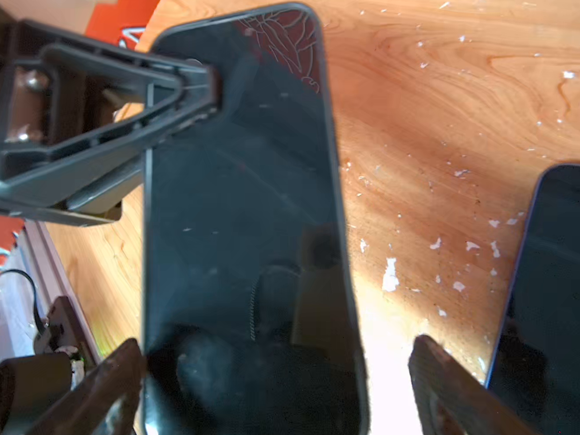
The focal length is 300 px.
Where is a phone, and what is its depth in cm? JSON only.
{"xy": [253, 384], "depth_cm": 9.0}
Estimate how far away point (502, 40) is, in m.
0.20
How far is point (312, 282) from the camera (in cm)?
9.4
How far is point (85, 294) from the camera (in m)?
0.36
